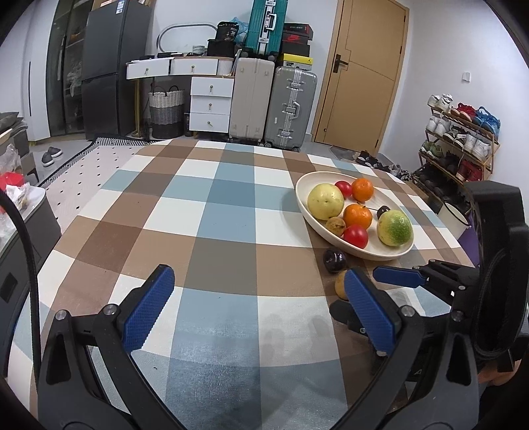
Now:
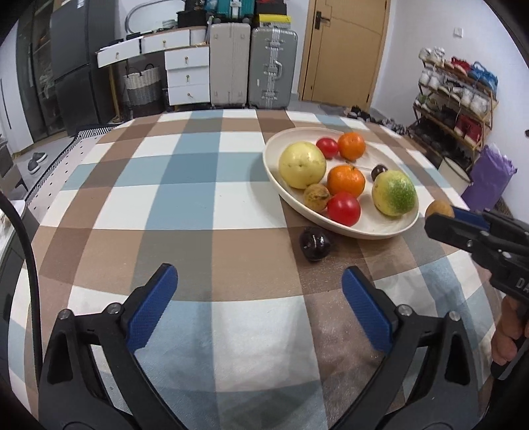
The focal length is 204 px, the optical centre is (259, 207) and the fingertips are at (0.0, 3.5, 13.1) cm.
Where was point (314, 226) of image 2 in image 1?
[333, 248]
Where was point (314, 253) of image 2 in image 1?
[334, 266]
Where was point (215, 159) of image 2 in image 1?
[252, 189]
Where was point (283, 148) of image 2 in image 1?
[312, 186]
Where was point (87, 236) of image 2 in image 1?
[137, 233]
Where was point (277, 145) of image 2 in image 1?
[306, 183]
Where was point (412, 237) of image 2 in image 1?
[407, 264]
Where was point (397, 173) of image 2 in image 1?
[397, 212]
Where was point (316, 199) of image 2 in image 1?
[336, 227]
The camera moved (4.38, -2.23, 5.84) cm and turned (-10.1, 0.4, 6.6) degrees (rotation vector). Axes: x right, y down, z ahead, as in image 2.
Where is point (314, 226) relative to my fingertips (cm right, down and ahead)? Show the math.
In image 1: (333, 248)
Lens distortion: small
Corrected for the turn = (333, 248) rotated by (10.1, -0.4, -6.6) degrees = (332, 203)
Parallax in y = 203 - 226 = -23 px
Pixels from centre = 203 - 207 = -4 px
Depth = (focal length * move down - pixels from centre * move ahead) / parallax = (204 * (-2.23) - (-4) * 5.84) / (-23) = (-454.92 - (-23.36)) / (-23) = -431.56 / (-23) = 18.8 cm
Right of the camera: about 5.3 cm
Down from the camera: about 1.8 cm
From the fingertips = (right, down, depth) - fingertips = (5.3, 1.8, 18.8) - (0.0, 3.5, 13.1) = (5.3, -1.7, 5.7) cm
Would the fingertips close on that exact spot? no
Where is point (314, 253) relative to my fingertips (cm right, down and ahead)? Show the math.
In image 1: (334, 266)
Lens distortion: too large to triangulate
Depth by eye: about 18.0 cm
Right of the camera: about 5.2 cm
Down from the camera: about 4.3 cm
From the fingertips = (right, down, depth) - fingertips = (5.2, 4.3, 18.0) - (0.0, 3.5, 13.1) = (5.2, 0.8, 4.9) cm
Would the fingertips close on that exact spot? no
